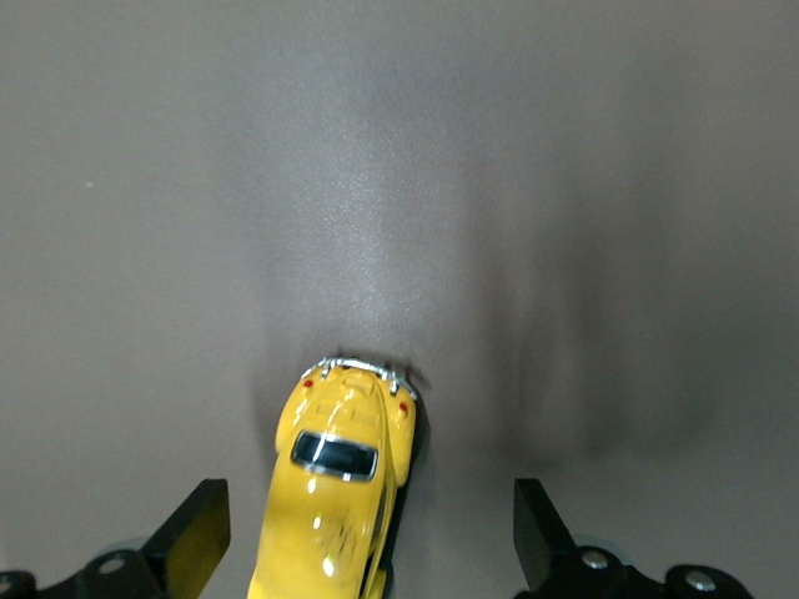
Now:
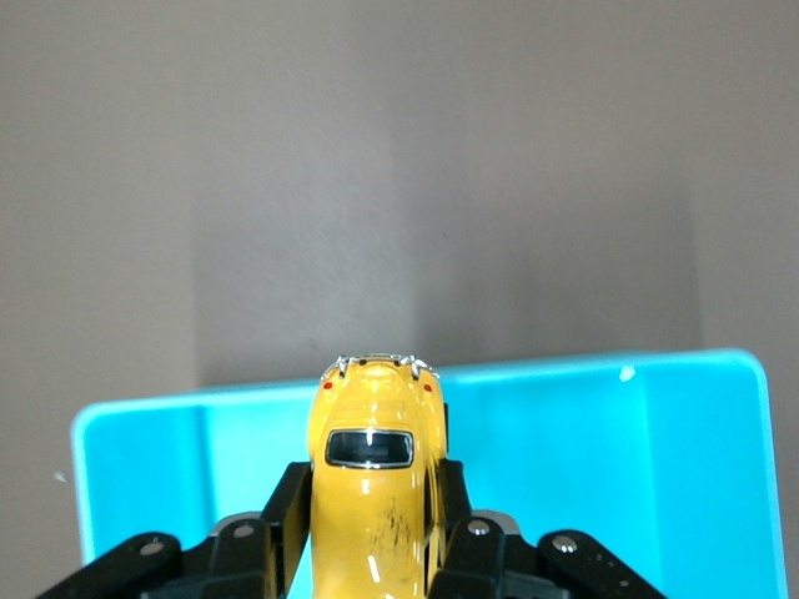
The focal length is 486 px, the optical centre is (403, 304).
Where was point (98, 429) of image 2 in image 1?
out of view
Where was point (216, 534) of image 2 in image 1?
on the gripper
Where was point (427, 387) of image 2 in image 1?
moved
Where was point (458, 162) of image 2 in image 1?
[409, 348]
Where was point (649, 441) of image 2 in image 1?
out of view
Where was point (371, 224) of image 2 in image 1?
[263, 456]
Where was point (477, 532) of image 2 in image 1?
on the gripper
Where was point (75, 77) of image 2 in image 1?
out of view
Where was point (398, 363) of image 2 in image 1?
moved
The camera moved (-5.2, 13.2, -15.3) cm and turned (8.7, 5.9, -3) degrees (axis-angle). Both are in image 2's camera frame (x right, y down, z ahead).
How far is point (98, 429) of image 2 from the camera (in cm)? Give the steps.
In image 1: out of view, so can't triangulate
Estimated depth ≈ 23.2 cm
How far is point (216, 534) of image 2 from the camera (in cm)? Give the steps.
In image 1: it moves with the camera, so can't triangulate
Estimated depth ≈ 11.7 cm
